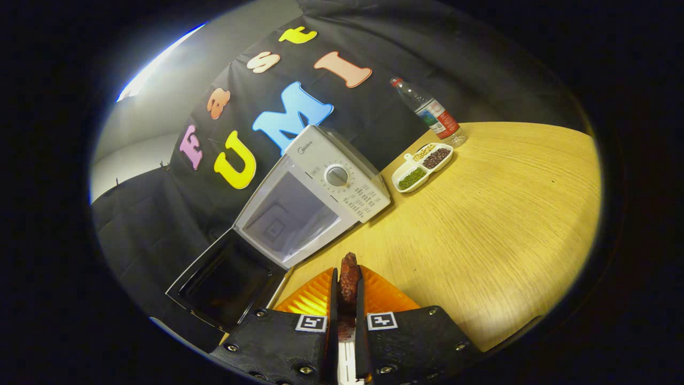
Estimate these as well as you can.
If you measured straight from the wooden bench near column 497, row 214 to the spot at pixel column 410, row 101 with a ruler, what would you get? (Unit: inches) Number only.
11.7
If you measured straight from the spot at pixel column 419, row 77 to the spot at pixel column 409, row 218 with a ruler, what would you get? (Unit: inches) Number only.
29.2
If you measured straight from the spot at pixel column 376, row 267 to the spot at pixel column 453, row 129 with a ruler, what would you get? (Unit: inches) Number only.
13.2
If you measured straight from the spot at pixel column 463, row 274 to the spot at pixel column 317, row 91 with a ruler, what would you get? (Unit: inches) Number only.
34.0
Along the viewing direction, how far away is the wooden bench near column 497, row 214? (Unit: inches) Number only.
5.3
